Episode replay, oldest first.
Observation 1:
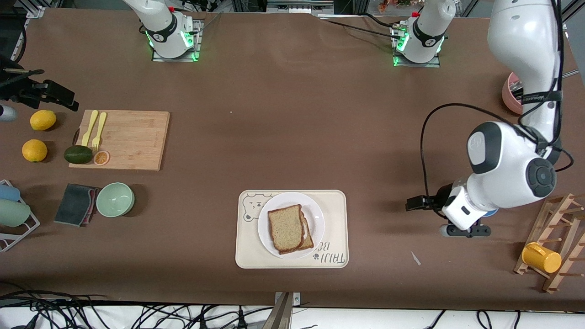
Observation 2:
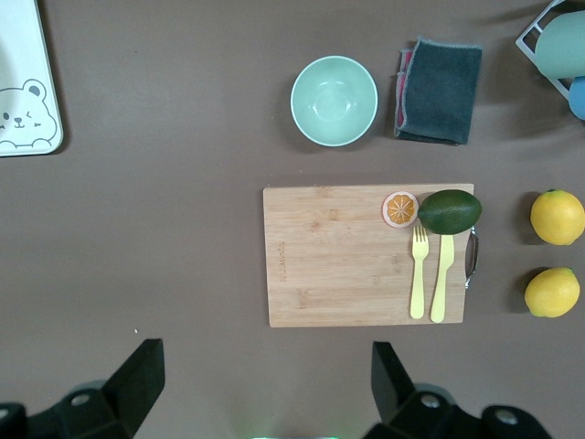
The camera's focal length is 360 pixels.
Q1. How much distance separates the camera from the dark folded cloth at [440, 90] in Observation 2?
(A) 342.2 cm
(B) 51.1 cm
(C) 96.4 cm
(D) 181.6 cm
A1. (B) 51.1 cm

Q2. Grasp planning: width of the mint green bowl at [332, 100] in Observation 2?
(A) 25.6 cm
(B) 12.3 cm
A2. (B) 12.3 cm

